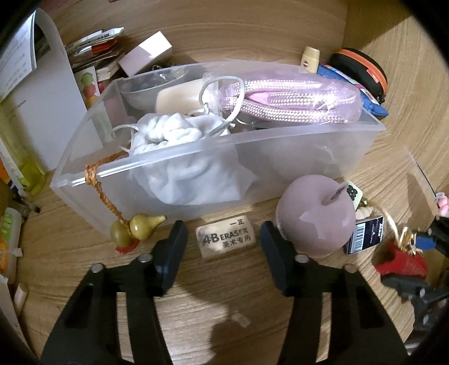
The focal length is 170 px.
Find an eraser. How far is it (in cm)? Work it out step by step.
Pixel: (226, 238)
Opposite edges: (198, 244), (253, 227)
Size in pixels = sqrt((253 - 198)^2 + (244 - 227)^2) = 58 px
True size ≈ 4.0 cm
Depth = focal length * true size / size in pixels = 170 * 4.0 / 58 = 11.7 cm
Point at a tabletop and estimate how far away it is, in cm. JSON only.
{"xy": [224, 294], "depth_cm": 9.7}
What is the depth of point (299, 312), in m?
0.045
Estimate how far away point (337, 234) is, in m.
0.088
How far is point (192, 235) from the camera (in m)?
0.124
